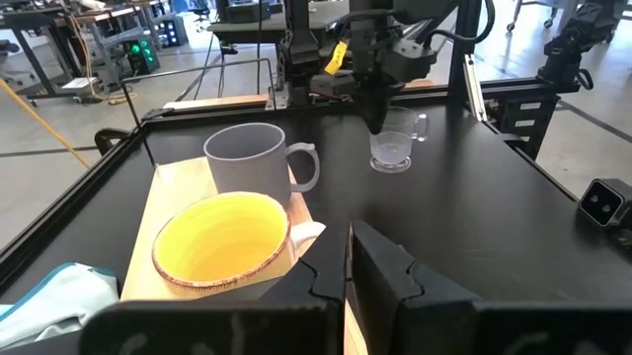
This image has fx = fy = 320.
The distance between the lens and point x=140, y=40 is 4.369 m.
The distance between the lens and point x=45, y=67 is 3.801 m.
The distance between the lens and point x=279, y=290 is 0.061 m.
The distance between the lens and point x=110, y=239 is 0.437 m.
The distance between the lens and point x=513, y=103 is 0.750 m.
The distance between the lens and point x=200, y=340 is 0.036 m.
